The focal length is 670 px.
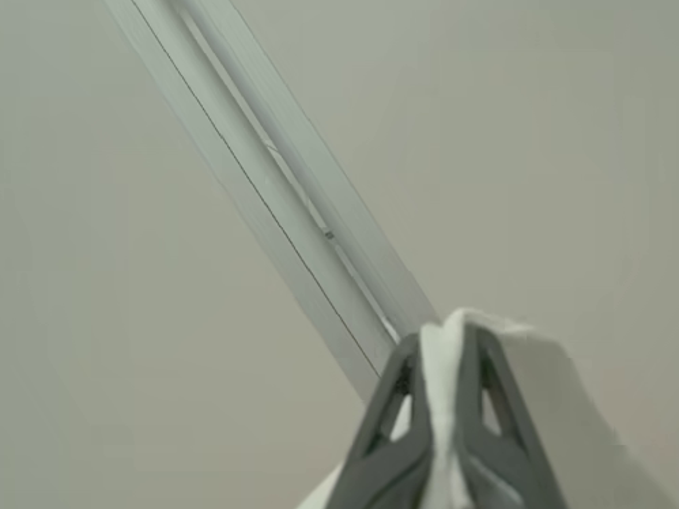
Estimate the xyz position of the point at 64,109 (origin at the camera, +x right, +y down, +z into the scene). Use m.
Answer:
(-0.200, -0.107, 0.524)

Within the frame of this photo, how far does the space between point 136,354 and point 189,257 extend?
0.275 ft

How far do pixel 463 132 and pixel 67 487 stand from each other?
1.316 ft

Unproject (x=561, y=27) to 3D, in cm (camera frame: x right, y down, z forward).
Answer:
(13.4, -13.8, 39.0)

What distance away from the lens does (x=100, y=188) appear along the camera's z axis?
0.519 metres

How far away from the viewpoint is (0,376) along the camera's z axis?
55.7 centimetres

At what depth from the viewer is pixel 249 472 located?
1.626 feet

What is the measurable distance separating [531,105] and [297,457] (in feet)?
0.943

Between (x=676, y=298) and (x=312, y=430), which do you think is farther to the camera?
(x=312, y=430)

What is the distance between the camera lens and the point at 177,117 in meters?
0.494

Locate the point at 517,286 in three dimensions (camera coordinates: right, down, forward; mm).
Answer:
(111, 20, 410)

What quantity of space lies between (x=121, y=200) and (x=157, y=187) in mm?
30

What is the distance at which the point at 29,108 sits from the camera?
1.749ft

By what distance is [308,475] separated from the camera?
0.480m

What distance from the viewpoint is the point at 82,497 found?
54.4cm

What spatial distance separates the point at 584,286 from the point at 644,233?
0.156 feet

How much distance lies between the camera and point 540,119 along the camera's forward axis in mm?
398

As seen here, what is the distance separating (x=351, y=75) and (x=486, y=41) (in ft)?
0.301

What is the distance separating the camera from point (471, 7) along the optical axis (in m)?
0.411

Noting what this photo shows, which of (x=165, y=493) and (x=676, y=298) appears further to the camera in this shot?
(x=165, y=493)

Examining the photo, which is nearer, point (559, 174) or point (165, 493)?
point (559, 174)
